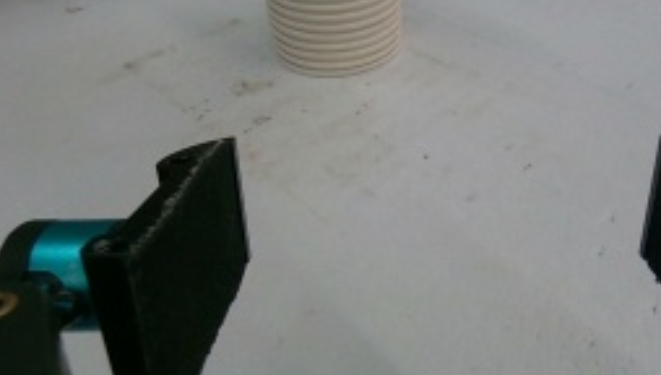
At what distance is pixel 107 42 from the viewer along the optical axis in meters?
0.348

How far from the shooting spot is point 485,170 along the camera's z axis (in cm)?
23.8

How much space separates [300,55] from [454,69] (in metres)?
0.081

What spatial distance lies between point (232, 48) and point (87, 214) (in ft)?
0.446

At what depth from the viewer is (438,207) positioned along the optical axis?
225 millimetres

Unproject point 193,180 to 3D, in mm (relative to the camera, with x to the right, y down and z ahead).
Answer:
(-21, -1, 94)

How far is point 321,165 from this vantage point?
9.86 inches

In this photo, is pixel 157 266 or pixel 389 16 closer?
pixel 157 266

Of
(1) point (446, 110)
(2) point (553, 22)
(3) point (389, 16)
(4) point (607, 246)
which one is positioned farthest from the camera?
(2) point (553, 22)

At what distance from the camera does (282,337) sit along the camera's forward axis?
7.42 inches

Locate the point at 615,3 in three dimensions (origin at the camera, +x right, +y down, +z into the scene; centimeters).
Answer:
(17.9, -11.6, 33.9)

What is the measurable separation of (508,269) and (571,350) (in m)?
0.037

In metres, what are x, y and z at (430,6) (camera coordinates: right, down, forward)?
(0.064, -0.114, 0.354)

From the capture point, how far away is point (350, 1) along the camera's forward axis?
0.277 metres

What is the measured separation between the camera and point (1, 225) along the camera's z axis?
24.3 centimetres

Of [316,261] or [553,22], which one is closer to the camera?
[316,261]

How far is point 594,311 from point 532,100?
0.125m

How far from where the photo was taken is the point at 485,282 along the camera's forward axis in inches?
7.69

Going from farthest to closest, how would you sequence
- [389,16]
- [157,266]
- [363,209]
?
[389,16] > [363,209] > [157,266]

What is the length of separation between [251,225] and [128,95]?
122 millimetres

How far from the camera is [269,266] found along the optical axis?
0.211 m

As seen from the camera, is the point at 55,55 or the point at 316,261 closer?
the point at 316,261

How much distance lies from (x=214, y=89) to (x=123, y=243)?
0.772 feet
